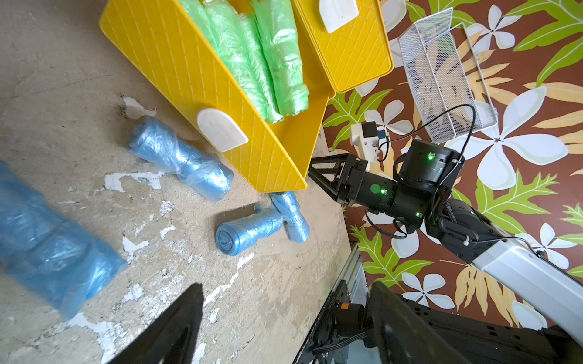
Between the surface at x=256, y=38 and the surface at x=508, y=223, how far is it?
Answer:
Around 71.8 centimetres.
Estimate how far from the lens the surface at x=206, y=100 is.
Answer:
15.7 centimetres or so.
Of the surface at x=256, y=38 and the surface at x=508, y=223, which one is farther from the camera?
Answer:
The more distant is the surface at x=508, y=223.
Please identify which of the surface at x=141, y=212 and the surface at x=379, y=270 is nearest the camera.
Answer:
The surface at x=141, y=212 sits closer.
